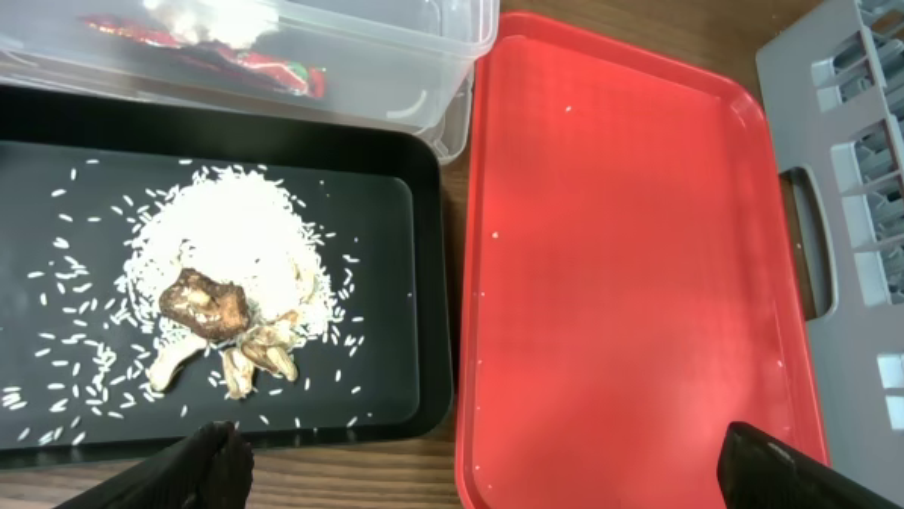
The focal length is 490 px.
Is the black tray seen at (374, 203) within 4 centimetres of the gripper's line of approach? Answer yes or no.
no

Along the approach axis only, how far from the fingertips to the black tray, in cm? Use a full sentence.
For the fingertips to be even with the black tray, the arm must advance 24.9 centimetres.

